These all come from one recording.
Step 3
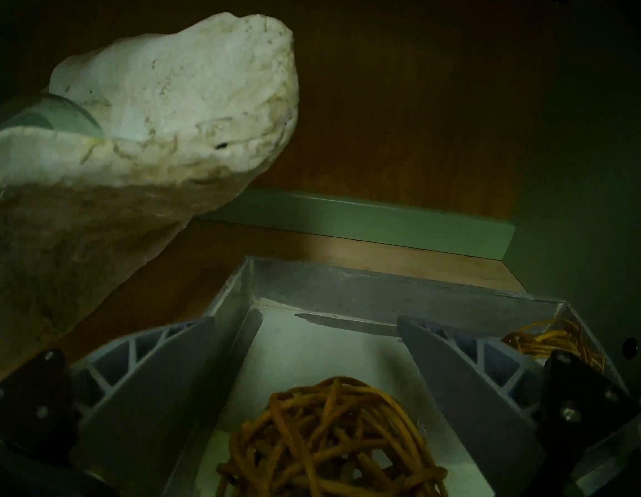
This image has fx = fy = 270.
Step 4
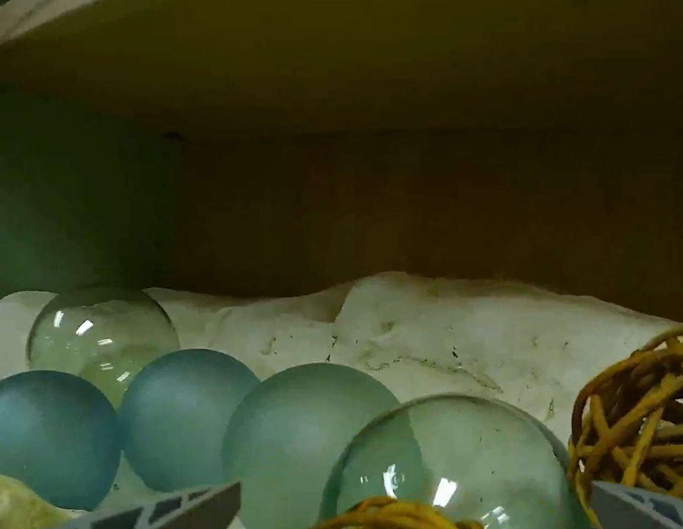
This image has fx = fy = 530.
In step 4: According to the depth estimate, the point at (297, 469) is 229 mm from the camera.
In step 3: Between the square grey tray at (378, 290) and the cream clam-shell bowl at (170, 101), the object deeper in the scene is the square grey tray.
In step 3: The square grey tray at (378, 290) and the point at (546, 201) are 238 mm apart.
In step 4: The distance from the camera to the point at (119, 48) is 330 mm.
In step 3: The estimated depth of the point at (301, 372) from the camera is 177 mm.
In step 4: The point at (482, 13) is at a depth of 232 mm.
